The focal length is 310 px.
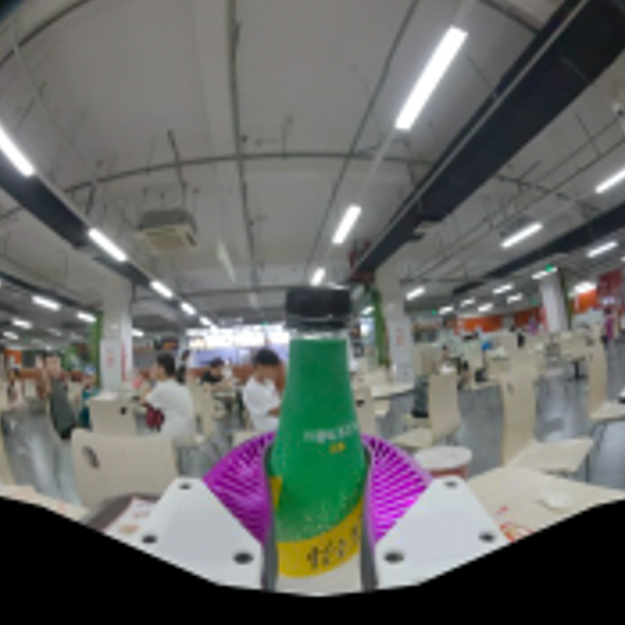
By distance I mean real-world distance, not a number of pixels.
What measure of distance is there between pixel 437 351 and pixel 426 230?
102.81 inches

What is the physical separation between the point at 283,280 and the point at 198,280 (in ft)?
6.806

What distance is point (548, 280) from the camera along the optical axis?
5846mm

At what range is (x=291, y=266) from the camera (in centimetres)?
687.7

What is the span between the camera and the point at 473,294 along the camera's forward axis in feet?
23.078

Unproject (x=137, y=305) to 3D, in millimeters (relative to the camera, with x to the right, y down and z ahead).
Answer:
(-4233, -173, 6702)

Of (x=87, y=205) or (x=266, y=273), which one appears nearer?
(x=87, y=205)

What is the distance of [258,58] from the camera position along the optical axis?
2063mm

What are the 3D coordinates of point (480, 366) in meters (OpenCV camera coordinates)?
(2.781, 0.892, 4.601)

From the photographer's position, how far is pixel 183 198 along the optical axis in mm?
3926

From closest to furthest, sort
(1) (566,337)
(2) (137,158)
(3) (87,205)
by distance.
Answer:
(2) (137,158), (3) (87,205), (1) (566,337)

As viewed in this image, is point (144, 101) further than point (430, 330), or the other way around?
point (430, 330)

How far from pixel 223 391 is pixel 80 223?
3.001 metres

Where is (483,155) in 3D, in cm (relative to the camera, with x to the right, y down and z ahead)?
(177.9, -164.6, 258.6)

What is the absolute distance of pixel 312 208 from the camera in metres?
4.711

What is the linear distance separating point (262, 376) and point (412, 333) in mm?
5016

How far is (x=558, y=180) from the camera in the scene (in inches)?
137.61

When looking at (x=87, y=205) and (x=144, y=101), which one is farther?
(x=87, y=205)

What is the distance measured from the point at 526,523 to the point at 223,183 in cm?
432.6

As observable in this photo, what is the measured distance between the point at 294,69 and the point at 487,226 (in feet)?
15.156

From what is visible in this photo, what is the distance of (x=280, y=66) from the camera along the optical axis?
2176 mm

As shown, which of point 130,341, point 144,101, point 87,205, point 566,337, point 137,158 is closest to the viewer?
point 144,101

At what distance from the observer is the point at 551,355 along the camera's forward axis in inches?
169.55
